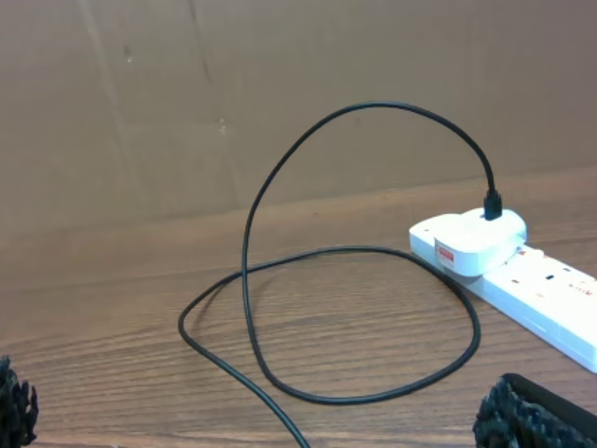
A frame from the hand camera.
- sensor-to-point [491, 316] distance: 37 cm
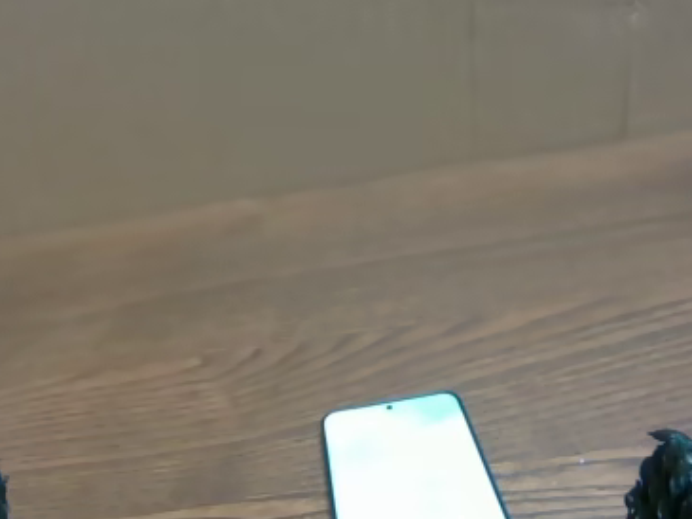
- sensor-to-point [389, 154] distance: 62 cm
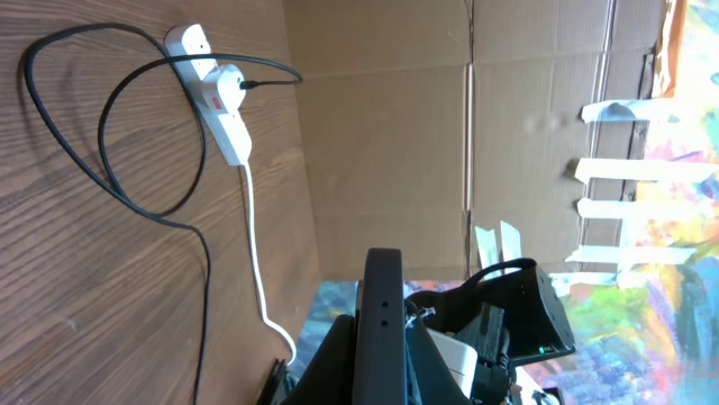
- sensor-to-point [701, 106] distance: 86 cm
